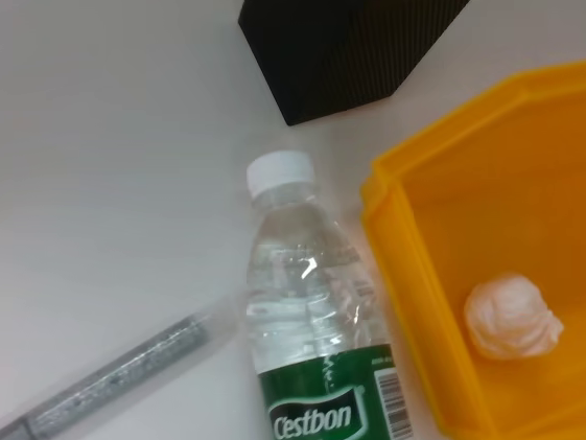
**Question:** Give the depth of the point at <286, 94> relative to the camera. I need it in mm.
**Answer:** It's about 336 millimeters away.

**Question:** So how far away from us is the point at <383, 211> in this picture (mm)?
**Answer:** That's 288 millimeters.

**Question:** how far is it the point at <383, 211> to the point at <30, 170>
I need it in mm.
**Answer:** About 167 millimeters, straight-line.

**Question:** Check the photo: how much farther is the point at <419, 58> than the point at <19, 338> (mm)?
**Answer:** Approximately 60 millimeters.

